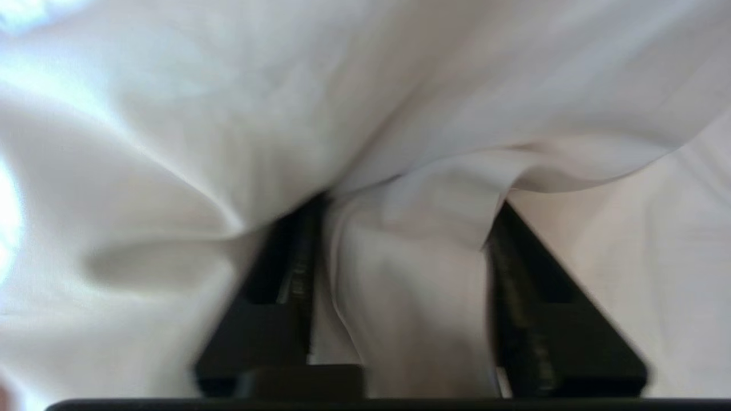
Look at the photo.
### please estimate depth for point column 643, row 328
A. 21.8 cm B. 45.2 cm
A

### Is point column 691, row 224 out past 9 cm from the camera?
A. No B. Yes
B

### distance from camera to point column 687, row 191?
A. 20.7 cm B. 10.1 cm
A

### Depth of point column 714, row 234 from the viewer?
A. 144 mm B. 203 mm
B

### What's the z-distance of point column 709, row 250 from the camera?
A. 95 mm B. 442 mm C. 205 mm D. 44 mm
C

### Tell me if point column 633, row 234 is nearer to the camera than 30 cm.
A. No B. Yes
B

